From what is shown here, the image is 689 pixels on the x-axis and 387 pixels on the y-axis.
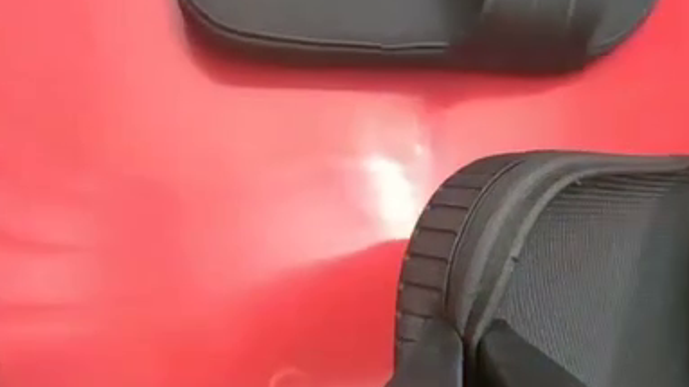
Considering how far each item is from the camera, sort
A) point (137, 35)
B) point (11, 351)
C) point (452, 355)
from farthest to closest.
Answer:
point (137, 35), point (11, 351), point (452, 355)

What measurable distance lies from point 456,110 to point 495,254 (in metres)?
0.202

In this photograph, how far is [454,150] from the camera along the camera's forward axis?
11.48 inches

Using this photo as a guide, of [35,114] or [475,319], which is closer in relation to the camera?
[475,319]

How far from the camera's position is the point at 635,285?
0.518 ft

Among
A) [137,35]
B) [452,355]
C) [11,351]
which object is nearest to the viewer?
[452,355]

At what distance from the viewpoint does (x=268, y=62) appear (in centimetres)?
27.7

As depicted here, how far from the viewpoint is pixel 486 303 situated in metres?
0.099

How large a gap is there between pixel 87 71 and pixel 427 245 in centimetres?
20.3

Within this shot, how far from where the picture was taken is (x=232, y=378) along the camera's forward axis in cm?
25.0

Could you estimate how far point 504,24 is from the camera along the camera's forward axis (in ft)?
0.841

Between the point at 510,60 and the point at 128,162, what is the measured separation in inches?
7.20

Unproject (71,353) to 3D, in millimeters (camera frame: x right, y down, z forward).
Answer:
(-108, 64, 242)

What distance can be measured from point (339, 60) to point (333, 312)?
11.6cm

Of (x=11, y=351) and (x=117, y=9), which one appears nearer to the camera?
(x=11, y=351)

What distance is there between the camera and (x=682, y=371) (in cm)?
16.4

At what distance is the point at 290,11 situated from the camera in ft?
0.855

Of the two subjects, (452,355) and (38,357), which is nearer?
(452,355)

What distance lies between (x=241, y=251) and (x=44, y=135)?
9.3 centimetres

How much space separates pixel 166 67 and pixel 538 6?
0.548ft

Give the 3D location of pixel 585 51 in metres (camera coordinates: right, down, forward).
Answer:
(0.122, -0.072, 0.288)

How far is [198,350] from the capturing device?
0.251 m

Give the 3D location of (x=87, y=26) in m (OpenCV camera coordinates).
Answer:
(-0.110, -0.072, 0.272)
